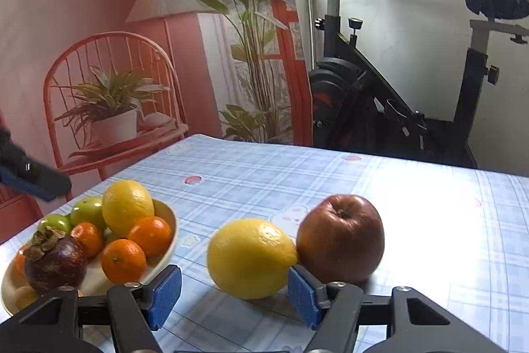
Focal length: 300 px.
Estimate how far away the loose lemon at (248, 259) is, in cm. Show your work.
Physical size ≈ 5.5 cm
Edge pixels: (232, 296), (267, 220)
Size in the image = √((267 - 232)² + (296 - 220)²) = 84 px
Depth = focal length × physical size / size in the image = 300 × 5.5 / 84 = 19.6 cm
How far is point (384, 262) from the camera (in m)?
0.210
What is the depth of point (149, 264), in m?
0.250
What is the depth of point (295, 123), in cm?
110.1
